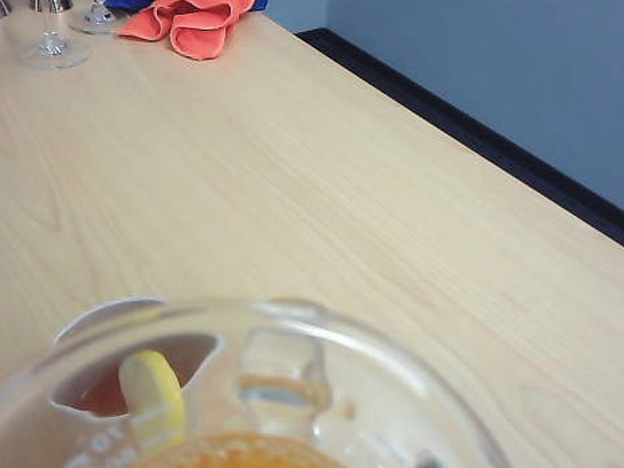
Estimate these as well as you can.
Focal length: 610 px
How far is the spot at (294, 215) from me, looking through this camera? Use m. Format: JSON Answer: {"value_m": 0.517}
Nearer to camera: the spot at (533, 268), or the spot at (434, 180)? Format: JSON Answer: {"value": "spot at (533, 268)"}
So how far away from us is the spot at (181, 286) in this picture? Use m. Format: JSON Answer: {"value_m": 0.444}
